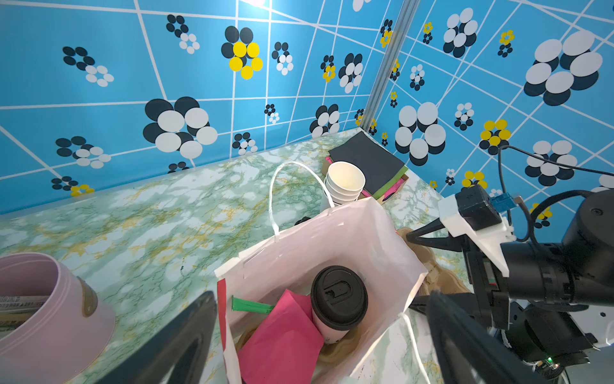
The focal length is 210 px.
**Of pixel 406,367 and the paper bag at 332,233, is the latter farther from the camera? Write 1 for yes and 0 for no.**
0

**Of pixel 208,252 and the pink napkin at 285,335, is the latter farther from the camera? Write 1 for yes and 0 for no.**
0

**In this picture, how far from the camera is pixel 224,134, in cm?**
63.5

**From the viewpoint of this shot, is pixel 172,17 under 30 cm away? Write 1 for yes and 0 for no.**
0

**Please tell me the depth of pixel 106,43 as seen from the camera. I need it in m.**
0.389

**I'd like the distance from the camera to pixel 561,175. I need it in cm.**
57.2

